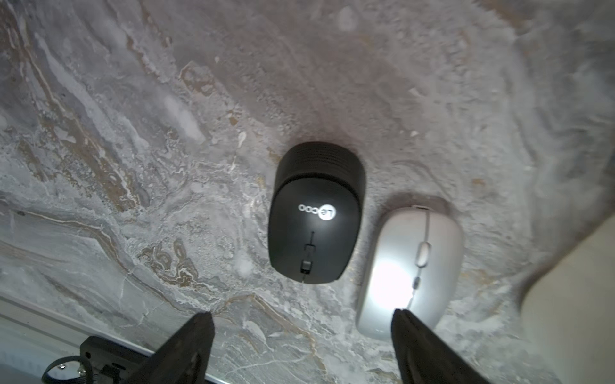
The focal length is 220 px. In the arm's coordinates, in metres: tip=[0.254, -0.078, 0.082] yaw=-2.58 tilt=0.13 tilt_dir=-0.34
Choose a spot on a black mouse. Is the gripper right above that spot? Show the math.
Black mouse: at (316, 213)
Spot straight below the gripper: (307, 255)
Error right in the image ≈ 0.005 m
Error up in the image ≈ 0.029 m
Image right, in the arm's axes = (cos(yaw), sin(yaw)) = (cos(-2.58), sin(-2.58)) = (-0.846, -0.533)
Image up, in the arm's axes = (-sin(yaw), cos(yaw)) = (0.533, -0.846)
Move = error right * image right + error up * image up = 0.005 * (-0.846, -0.533) + 0.029 * (0.533, -0.846) = (0.011, -0.027) m
New position = tip + move = (0.254, -0.078) + (0.011, -0.027) = (0.265, -0.105) m
Length of the move = sqrt(0.011^2 + (-0.027)^2) = 0.029 m
Lined up (within 0.02 m)? 0.029 >= 0.02, so no
